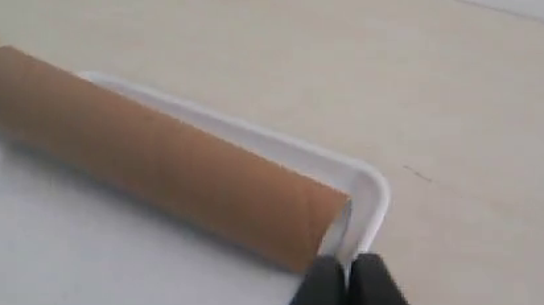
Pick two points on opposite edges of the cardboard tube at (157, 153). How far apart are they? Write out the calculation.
Actual span ≈ 5.1 cm
Opposite edges: (138, 197), (173, 118)
Span in the image = √((173 − 138)² + (197 − 118)²) = 86 px
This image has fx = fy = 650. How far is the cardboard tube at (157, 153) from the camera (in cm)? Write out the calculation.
Depth = focal length × actual span ÷ span in the image = 650 × 5.1 ÷ 86 = 38.5 cm
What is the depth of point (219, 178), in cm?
36.5
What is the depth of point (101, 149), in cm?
38.3
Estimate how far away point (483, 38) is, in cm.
58.4
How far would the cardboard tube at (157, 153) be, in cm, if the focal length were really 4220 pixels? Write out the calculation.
Depth = focal length × actual span ÷ span in the image = 4220 × 5.1 ÷ 86 = 250.3 cm
